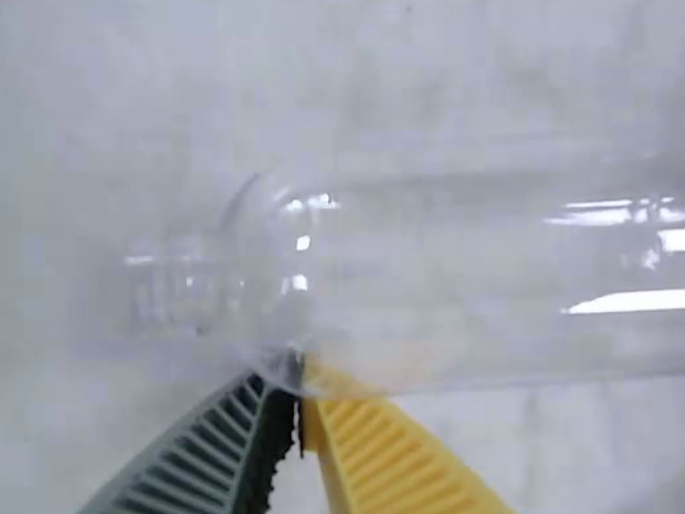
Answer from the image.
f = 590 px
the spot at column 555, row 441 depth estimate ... 130 mm
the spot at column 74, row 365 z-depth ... 127 mm
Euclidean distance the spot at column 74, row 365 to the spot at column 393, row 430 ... 71 mm
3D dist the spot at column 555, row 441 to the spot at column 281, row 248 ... 74 mm
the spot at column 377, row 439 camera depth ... 101 mm
